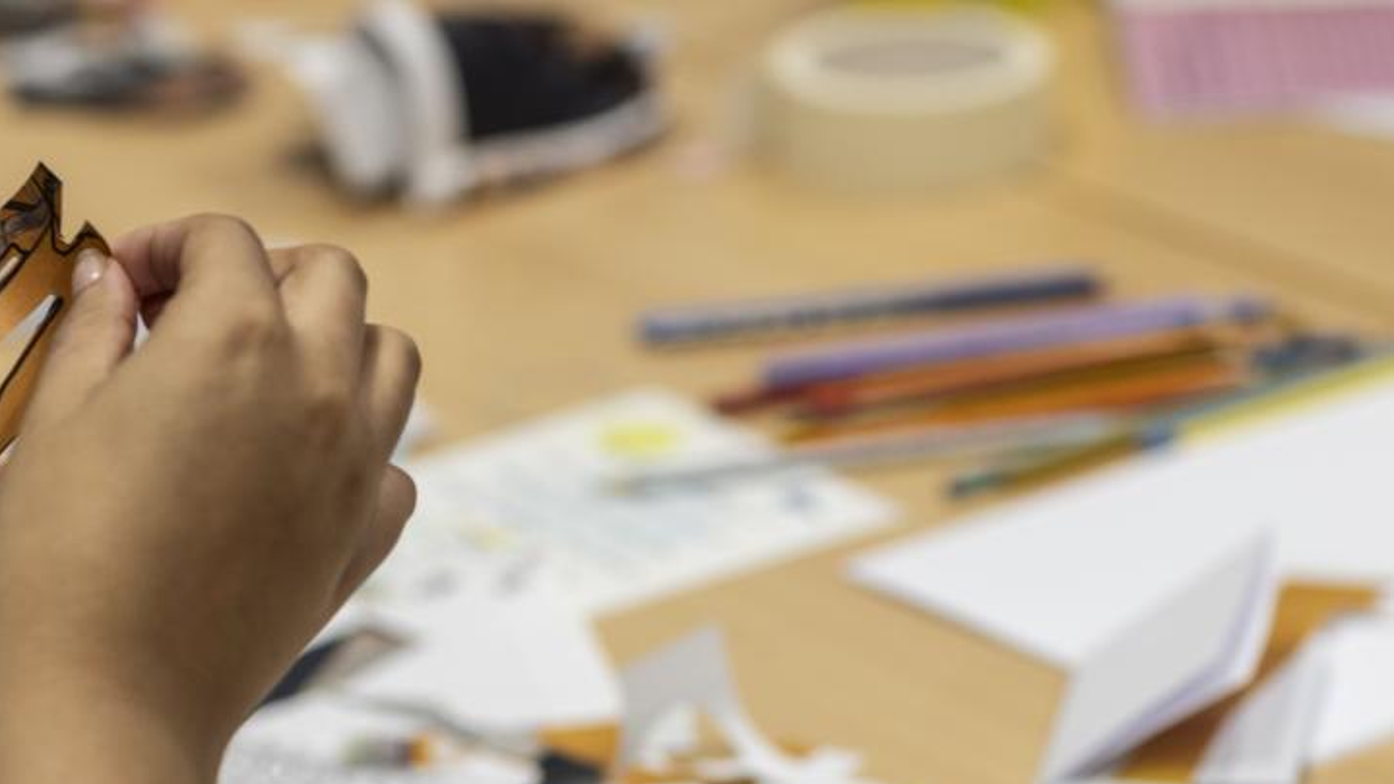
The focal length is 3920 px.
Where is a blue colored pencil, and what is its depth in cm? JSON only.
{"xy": [1011, 336], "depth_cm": 136.5}
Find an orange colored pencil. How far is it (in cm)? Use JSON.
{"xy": [1044, 400], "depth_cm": 133.0}
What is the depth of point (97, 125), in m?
1.66
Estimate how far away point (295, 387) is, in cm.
84.7
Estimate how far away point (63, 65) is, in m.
1.71
